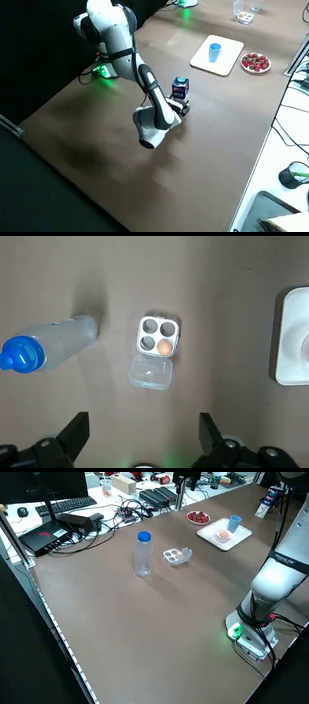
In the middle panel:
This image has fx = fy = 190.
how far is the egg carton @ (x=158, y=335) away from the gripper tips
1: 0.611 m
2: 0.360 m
2: 0.360 m
